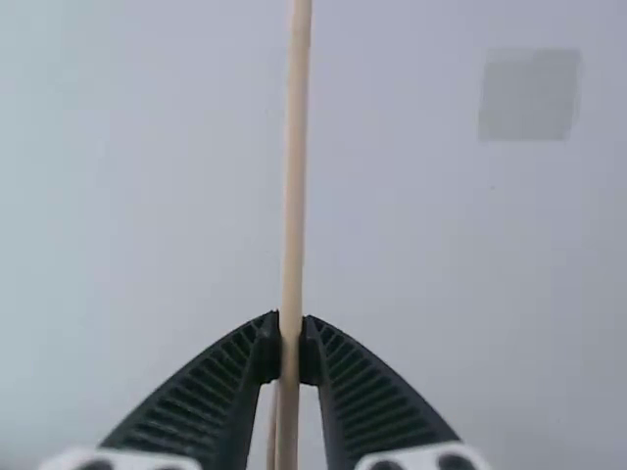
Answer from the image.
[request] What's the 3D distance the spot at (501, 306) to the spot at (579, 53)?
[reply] About 17.7 centimetres.
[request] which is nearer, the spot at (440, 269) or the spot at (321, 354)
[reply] The spot at (321, 354).
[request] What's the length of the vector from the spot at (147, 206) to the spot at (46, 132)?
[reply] About 12.9 centimetres.
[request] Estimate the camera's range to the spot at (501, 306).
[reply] About 31.8 centimetres.
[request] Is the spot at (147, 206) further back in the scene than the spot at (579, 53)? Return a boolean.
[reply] True
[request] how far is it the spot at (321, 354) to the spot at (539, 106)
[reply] About 26.8 centimetres.
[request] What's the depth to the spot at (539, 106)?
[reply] About 29.9 centimetres.
